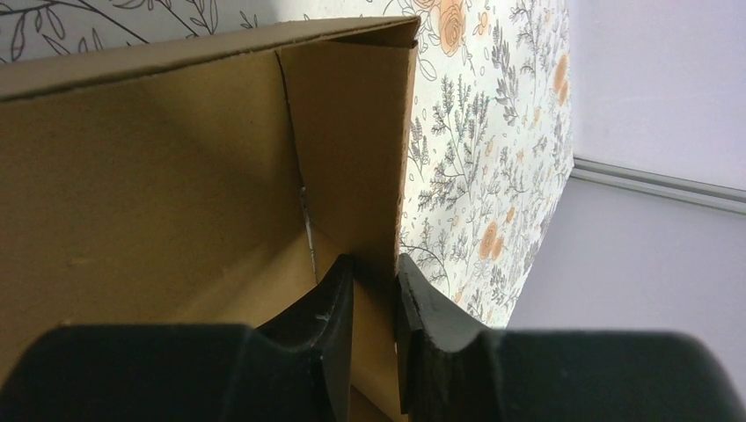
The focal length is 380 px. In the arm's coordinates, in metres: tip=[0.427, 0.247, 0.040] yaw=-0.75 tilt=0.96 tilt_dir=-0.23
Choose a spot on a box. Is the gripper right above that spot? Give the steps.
Box: at (169, 140)
Going straight down, the gripper lands at: (322, 239)
Error right in the image: about -0.050 m
Error up in the image: about 0.054 m
Image right, in the arm's axes = (cos(yaw), sin(yaw)) = (cos(-0.75), sin(-0.75)) = (0.732, -0.682)
Image up, in the arm's axes = (-sin(yaw), cos(yaw)) = (0.682, 0.732)
Move = error right * image right + error up * image up = -0.050 * (0.732, -0.682) + 0.054 * (0.682, 0.732) = (0.000, 0.074) m
Target = tip + move = (0.427, 0.247) + (0.000, 0.074) = (0.427, 0.321) m
Length of the move = sqrt(0.000^2 + 0.074^2) = 0.074 m
Lined up (within 0.02 m)? 0.074 >= 0.02, so no
